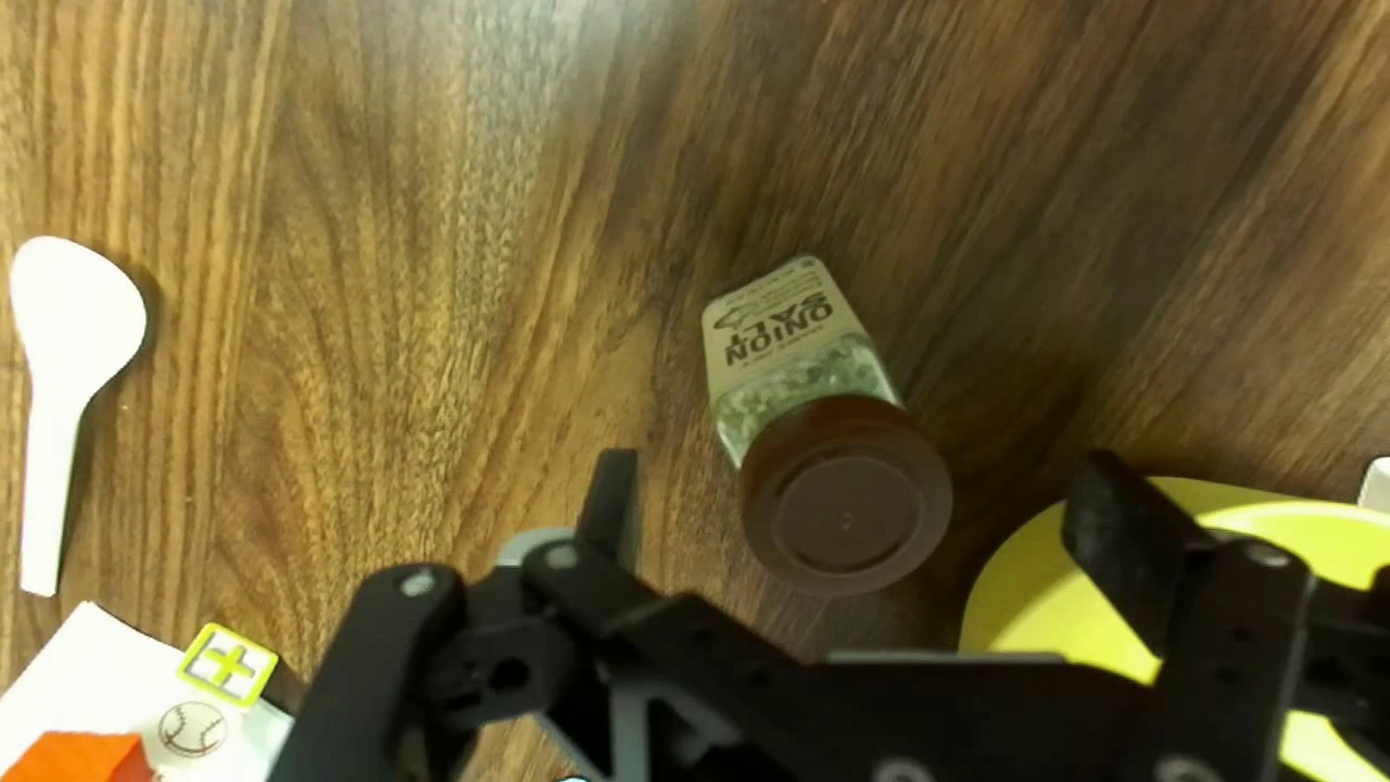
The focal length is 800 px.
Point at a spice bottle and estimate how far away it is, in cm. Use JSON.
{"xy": [804, 336], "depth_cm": 19.1}
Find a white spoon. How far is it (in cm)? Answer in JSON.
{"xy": [76, 326], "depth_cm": 24.4}
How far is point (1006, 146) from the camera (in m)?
0.24
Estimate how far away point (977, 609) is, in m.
0.28
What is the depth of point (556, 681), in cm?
11.6
